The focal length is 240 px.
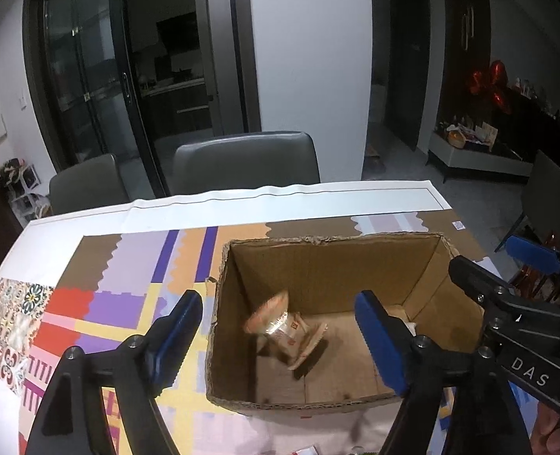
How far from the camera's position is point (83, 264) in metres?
0.41

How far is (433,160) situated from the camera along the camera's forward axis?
2077mm

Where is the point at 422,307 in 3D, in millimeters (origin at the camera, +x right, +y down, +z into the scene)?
(182, 102, 257)

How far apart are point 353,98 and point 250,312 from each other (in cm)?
121.3

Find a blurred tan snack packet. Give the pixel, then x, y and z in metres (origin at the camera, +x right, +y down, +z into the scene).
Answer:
[285, 328], at (0.005, 0.095, 0.213)

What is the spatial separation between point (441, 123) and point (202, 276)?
2.44m

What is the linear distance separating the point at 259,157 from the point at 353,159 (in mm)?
951

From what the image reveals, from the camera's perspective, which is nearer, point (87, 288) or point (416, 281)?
point (416, 281)

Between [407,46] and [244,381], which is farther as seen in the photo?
[407,46]

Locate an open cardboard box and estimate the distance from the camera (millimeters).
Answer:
(320, 261), 239 millimeters

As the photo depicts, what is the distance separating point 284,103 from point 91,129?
129.6cm

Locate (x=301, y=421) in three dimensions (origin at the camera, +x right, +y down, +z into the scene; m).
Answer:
(0.025, 0.224, 0.211)

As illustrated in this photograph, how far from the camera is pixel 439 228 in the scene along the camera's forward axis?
0.44 meters

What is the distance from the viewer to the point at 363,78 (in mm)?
1027

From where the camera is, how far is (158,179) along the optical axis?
4.761ft

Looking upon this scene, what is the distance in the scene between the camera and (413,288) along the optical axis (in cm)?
28.1

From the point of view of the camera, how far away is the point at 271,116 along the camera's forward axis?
3.814 feet

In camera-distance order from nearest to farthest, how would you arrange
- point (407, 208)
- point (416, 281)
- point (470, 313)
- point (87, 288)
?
point (470, 313) < point (416, 281) < point (87, 288) < point (407, 208)

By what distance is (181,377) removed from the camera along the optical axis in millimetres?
254
